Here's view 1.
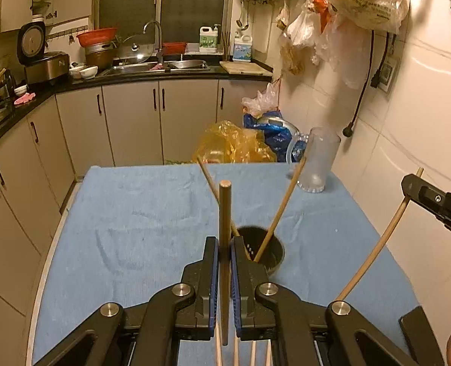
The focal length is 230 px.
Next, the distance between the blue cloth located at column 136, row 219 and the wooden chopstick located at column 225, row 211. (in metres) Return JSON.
{"estimate_m": 0.387}

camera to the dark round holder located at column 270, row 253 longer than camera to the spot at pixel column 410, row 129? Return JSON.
{"estimate": false}

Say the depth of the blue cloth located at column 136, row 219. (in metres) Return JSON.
{"estimate_m": 0.445}

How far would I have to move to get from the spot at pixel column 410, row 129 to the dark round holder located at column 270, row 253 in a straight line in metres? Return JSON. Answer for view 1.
{"estimate_m": 0.511}

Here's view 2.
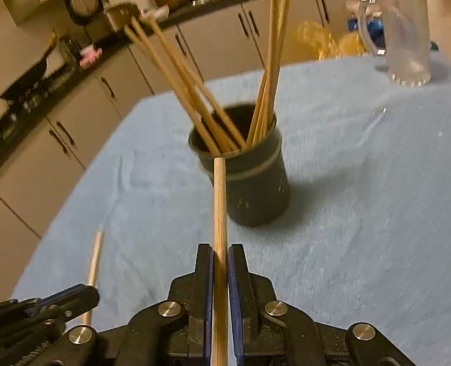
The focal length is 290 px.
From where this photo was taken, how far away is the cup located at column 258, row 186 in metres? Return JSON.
{"estimate_m": 0.252}

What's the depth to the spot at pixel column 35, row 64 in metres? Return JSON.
{"estimate_m": 1.066}

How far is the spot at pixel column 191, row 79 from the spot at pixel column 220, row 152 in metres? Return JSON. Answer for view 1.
{"estimate_m": 0.697}

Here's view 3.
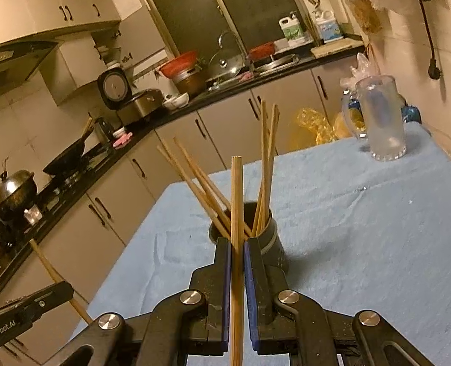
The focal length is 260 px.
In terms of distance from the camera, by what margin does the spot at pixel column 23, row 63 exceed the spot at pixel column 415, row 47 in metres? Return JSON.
{"estimate_m": 0.481}

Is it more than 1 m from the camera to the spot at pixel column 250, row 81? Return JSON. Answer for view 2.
{"estimate": false}

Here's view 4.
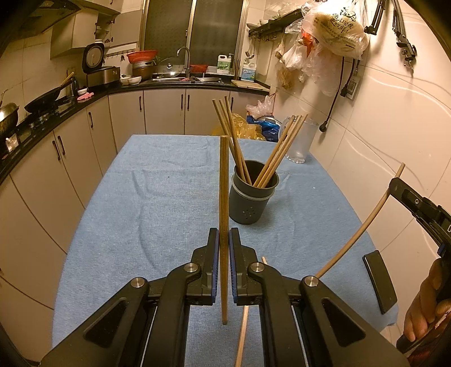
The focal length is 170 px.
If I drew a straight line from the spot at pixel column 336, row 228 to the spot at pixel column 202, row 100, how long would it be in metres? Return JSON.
{"estimate_m": 1.340}

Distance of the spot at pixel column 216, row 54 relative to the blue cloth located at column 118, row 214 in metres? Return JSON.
{"estimate_m": 1.975}

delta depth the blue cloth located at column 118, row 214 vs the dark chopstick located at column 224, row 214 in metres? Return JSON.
{"estimate_m": 0.189}

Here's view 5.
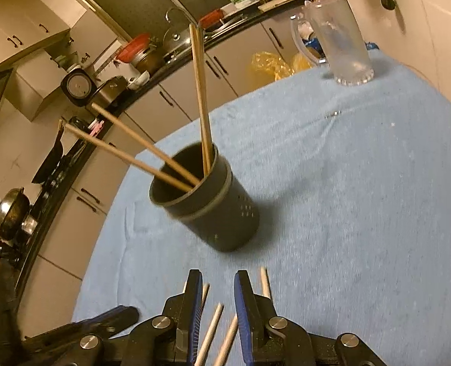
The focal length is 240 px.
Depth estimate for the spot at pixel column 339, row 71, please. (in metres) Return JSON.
{"estimate_m": 0.338}

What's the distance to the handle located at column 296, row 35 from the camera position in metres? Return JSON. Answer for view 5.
{"estimate_m": 0.344}

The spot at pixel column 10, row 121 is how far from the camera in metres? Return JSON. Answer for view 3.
{"estimate_m": 1.196}

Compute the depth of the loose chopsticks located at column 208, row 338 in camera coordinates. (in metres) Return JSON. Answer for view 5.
{"estimate_m": 0.189}

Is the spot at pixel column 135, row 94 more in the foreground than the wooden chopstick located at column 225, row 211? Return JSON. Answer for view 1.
{"estimate": false}

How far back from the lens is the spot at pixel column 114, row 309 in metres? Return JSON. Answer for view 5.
{"estimate_m": 0.201}

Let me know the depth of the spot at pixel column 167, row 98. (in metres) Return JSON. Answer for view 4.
{"estimate_m": 1.245}

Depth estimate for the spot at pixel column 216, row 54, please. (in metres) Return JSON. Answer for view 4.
{"estimate_m": 1.517}

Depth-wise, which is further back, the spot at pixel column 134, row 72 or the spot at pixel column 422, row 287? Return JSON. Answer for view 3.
{"estimate": "spot at pixel column 134, row 72"}

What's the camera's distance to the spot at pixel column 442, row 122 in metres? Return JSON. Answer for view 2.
{"estimate_m": 0.288}

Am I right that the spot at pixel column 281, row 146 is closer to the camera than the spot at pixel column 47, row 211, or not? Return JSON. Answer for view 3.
{"estimate": false}

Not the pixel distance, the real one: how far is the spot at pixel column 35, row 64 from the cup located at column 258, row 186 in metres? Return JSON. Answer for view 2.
{"estimate_m": 1.368}

